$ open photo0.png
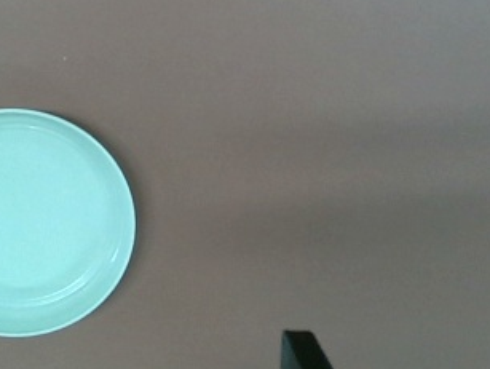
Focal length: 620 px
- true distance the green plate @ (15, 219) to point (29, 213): 0.014 metres
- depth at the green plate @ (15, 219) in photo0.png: 0.514 metres
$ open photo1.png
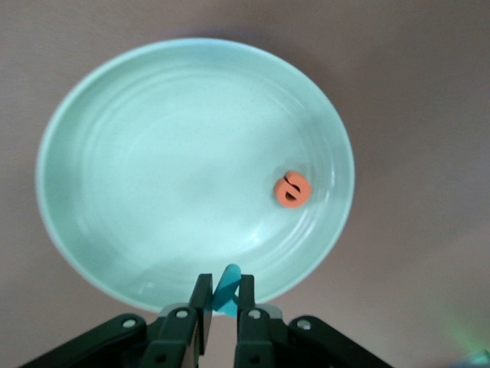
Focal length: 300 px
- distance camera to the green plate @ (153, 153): 0.196 metres
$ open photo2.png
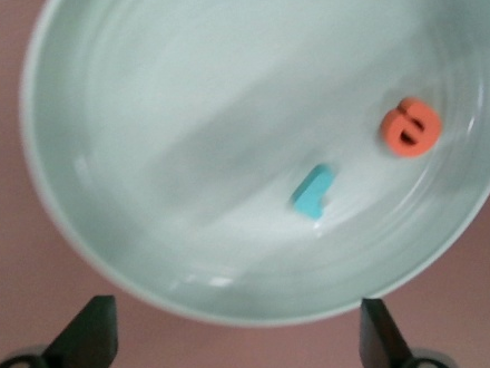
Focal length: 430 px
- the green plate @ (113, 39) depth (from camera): 0.171 metres
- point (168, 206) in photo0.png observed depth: 0.542 metres
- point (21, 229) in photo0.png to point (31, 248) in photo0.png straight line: 0.019 metres
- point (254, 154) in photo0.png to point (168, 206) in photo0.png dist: 0.088 metres
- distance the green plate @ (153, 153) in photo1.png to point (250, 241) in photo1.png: 0.102 metres
